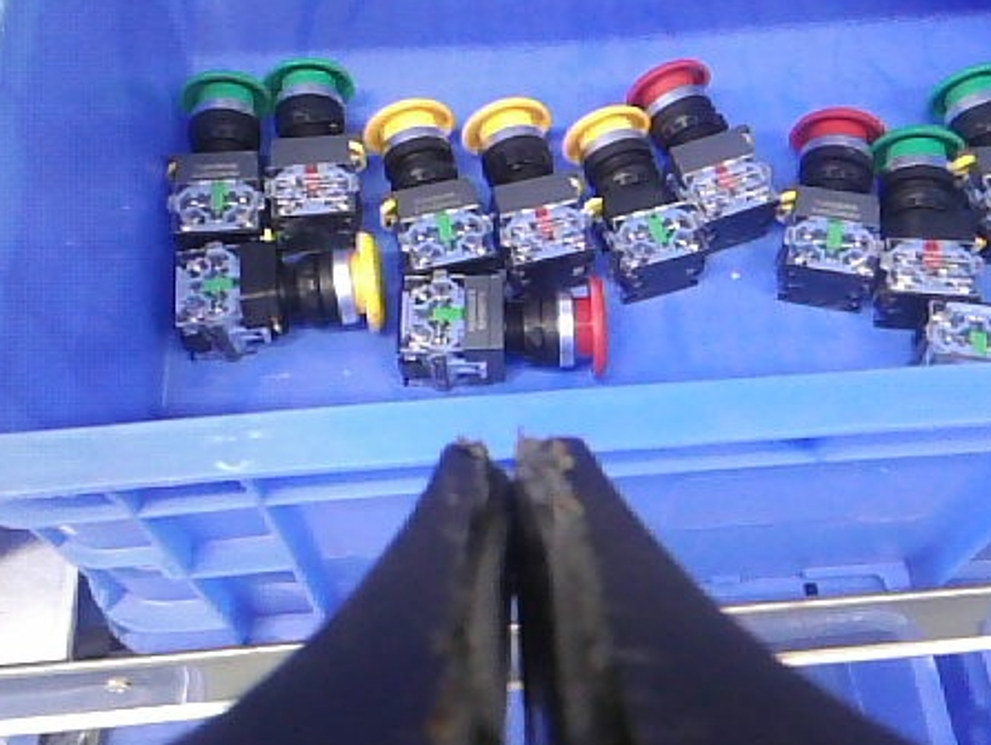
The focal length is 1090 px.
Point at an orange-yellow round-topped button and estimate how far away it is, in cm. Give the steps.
Position in the image: (618, 116)
Opposite edges: (562, 148), (643, 111)
Size in the image = √((643 − 562)² + (148 − 111)²) = 89 px
True size ≈ 3.6 cm
Distance = focal length × true size / size in the image = 1090 × 3.6 / 89 = 44.1 cm
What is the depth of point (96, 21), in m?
0.37
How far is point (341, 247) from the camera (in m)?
0.42
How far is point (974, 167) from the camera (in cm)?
43.5
